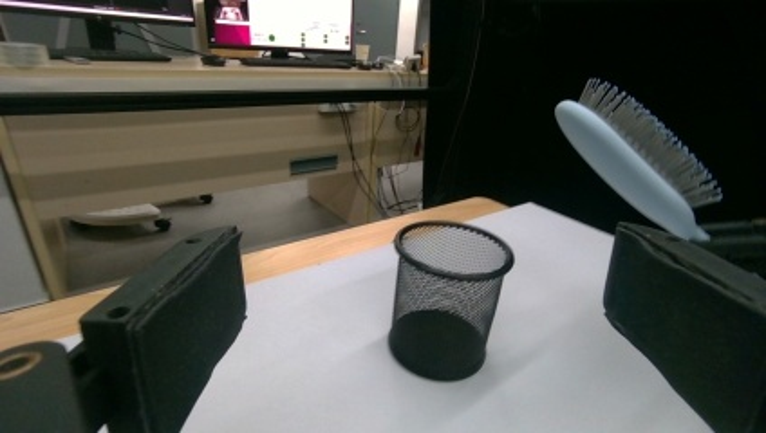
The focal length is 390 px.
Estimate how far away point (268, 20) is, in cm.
156.4
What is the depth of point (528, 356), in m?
0.33
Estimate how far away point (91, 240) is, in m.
1.64
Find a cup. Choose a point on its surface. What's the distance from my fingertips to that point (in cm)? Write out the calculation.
Where the fingertips would meet: at (416, 242), depth ≈ 11.4 cm
Cup: at (448, 300), depth ≈ 27.0 cm
Ahead = object depth - fingertip depth = 27.0 - 11.4 = 15.6 cm
Right of the fingertips ≈ 3.5 cm
Down from the fingertips ≈ 5.0 cm
Distance = sqrt(ahead^2 + right^2 + down^2) = sqrt(15.6^2 + 3.5^2 + 5.0^2) = 16.8 cm
